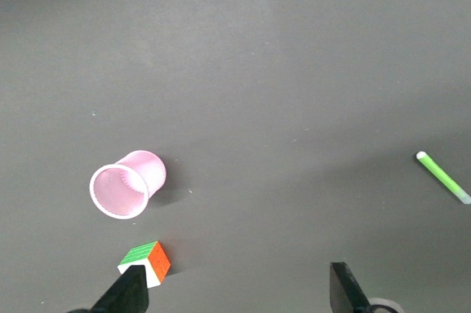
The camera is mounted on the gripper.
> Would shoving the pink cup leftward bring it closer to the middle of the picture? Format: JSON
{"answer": "no"}
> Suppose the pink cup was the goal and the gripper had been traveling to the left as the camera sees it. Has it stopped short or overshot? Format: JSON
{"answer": "stopped short"}
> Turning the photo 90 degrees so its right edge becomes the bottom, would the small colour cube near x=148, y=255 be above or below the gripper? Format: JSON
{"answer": "above"}
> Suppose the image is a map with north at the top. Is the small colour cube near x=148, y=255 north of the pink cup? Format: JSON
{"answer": "no"}
